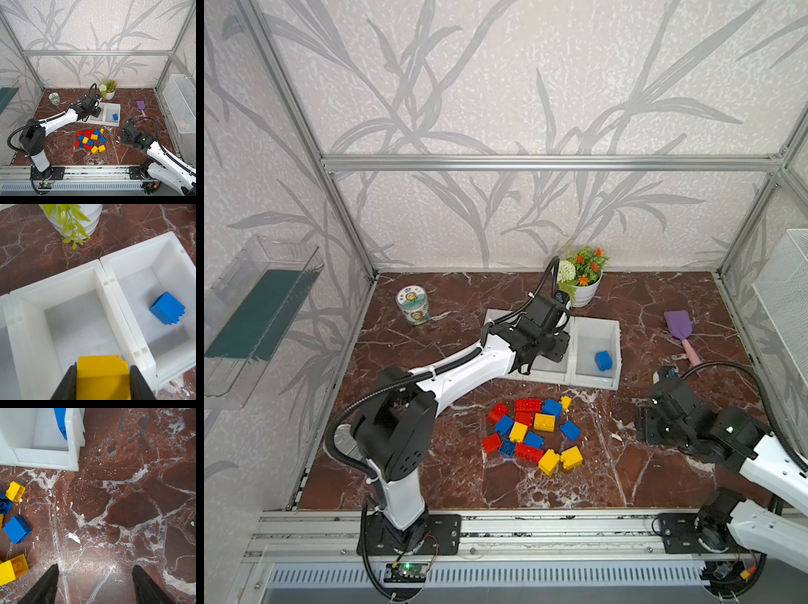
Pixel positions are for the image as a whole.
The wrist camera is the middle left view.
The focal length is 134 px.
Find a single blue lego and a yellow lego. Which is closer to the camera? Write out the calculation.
Single blue lego: pixel (168, 309), depth ≈ 21.5 cm
Yellow lego: pixel (102, 385), depth ≈ 9.2 cm
Comparison: 9.2 < 21.5
Closer: yellow lego
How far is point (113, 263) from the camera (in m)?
0.191
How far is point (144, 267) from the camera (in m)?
0.260
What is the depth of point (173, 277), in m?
0.221
